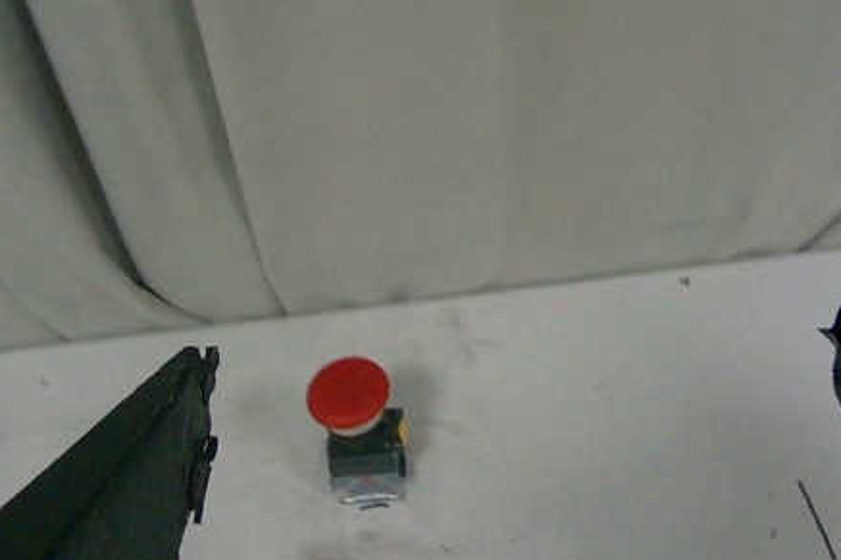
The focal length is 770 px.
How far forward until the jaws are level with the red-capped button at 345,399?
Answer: 0.169 m
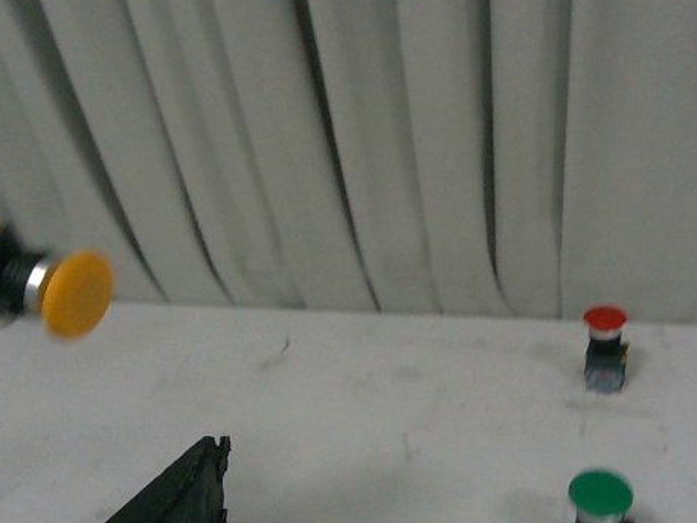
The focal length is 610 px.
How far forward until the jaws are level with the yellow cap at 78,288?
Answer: 0.134 m
